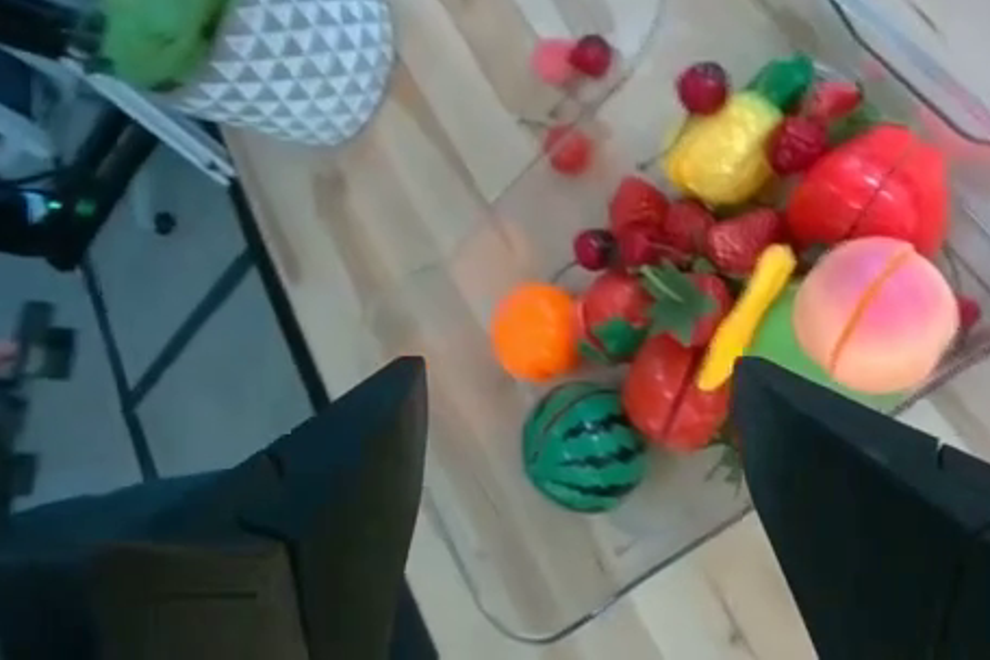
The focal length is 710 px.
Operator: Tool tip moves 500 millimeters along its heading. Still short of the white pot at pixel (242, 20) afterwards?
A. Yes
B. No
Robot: B
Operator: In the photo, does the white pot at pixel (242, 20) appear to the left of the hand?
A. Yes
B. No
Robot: A
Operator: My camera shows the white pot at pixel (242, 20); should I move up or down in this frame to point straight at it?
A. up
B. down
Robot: A
